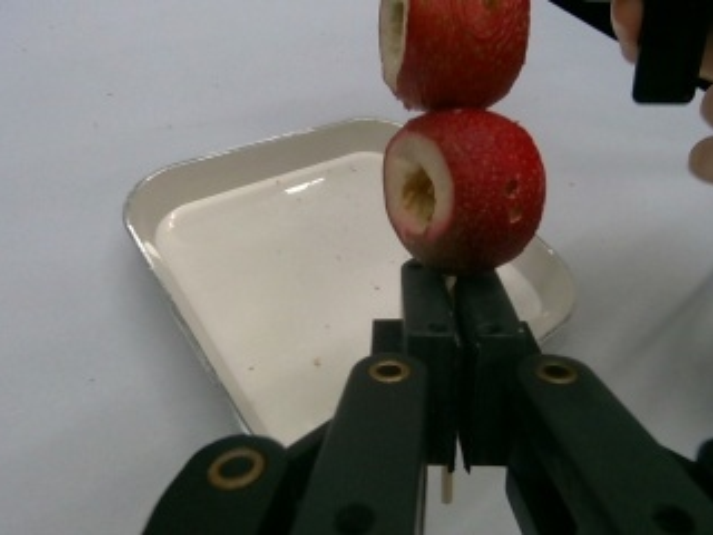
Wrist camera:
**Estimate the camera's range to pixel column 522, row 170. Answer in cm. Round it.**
8 cm

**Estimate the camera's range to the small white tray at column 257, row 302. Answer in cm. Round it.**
19 cm

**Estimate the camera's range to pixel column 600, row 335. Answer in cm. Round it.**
21 cm

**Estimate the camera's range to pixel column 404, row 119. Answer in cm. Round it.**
30 cm

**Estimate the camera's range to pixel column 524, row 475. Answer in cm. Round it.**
7 cm

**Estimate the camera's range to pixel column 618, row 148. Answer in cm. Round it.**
32 cm

